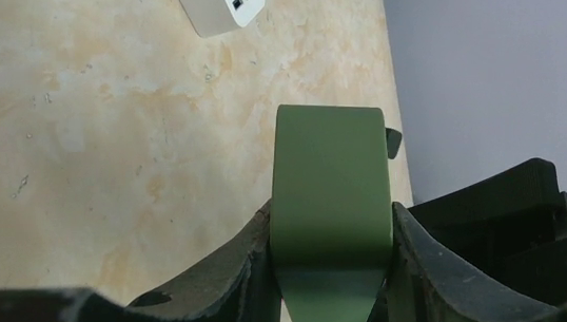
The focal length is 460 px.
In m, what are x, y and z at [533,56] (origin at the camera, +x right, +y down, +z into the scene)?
(0.386, -0.161, 0.658)

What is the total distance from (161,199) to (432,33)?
1.958 feet

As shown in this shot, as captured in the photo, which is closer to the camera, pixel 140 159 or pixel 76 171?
pixel 76 171

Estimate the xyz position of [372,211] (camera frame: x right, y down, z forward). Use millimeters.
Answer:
(22, 12, 111)

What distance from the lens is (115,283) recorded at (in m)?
0.235

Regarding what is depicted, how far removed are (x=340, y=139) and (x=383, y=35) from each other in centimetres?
58.9

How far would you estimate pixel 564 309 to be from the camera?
0.037 metres

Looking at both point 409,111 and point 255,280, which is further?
point 409,111

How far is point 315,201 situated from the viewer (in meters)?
0.113

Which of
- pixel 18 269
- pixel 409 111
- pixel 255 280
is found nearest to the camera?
pixel 255 280

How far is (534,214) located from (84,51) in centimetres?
22.0

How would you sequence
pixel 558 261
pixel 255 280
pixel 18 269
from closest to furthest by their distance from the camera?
1. pixel 255 280
2. pixel 558 261
3. pixel 18 269

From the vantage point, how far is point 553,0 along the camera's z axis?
0.627 meters

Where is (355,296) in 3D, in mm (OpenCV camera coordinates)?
(21, 40, 133)

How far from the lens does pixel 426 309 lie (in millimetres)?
78

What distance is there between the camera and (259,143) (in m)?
0.357

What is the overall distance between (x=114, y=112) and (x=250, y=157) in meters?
0.121

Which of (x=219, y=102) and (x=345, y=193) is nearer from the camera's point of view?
(x=345, y=193)

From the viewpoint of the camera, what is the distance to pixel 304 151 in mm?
118

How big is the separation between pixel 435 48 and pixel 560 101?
211 millimetres

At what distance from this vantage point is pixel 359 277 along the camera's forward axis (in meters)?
0.119

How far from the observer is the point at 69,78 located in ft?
0.729
